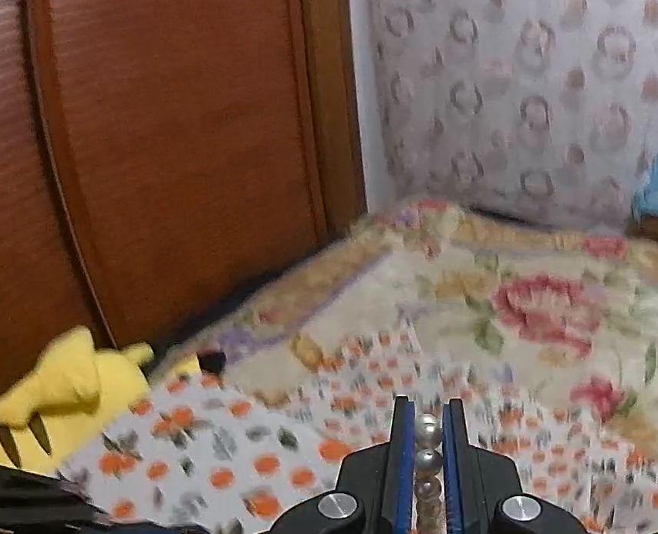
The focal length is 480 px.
Input: Which is the more faraway one, pixel 426,231 or the wooden wardrobe near 45,86?
Output: pixel 426,231
Input: Which is the more faraway one, pixel 355,256 or pixel 597,385?
Output: pixel 355,256
Input: Which is the more faraway one, pixel 109,270 or pixel 267,237?
Output: pixel 267,237
Input: Which is the more faraway one, pixel 656,312 or pixel 251,204?
Output: pixel 251,204
Input: What's the 3D distance the wooden wardrobe near 45,86 to pixel 597,385? Round it. Don't use digits.
Output: one hundred fourteen centimetres
